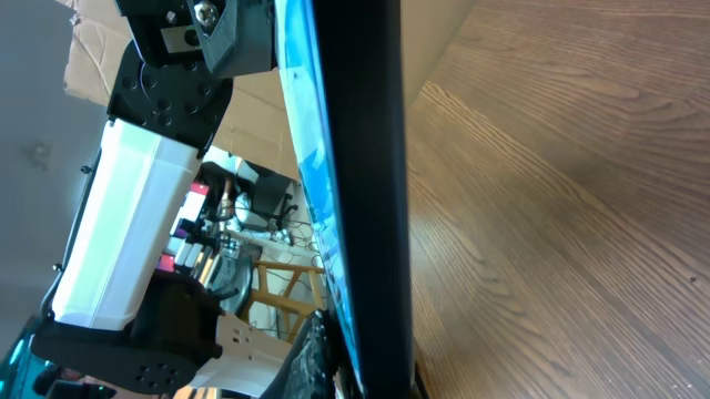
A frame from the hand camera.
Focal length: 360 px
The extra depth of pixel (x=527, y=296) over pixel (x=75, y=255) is 0.20m.
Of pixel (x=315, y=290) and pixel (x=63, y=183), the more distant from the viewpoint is pixel (x=63, y=183).
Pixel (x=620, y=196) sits 0.40m from the camera.
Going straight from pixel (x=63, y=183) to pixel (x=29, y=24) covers 1.22m.
